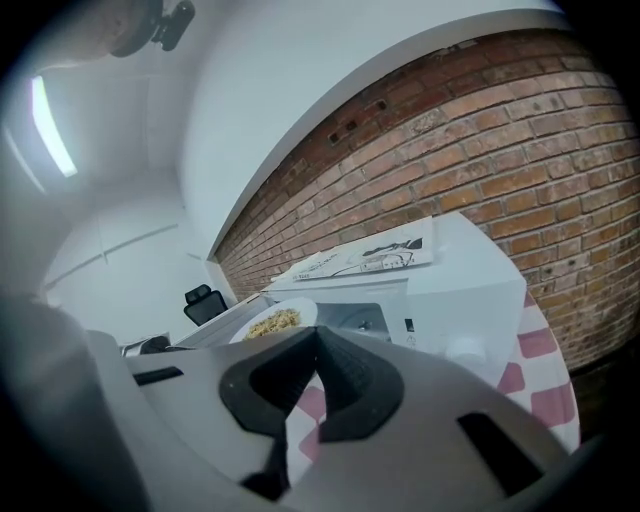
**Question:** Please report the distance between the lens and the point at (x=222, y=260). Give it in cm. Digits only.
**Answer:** 185.1

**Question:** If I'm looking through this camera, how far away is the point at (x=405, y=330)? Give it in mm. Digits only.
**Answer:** 160

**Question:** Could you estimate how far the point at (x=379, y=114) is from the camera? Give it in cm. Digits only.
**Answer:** 35.2

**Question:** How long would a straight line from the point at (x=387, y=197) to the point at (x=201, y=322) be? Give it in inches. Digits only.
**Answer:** 83.8

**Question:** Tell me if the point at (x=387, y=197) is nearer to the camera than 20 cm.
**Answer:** no

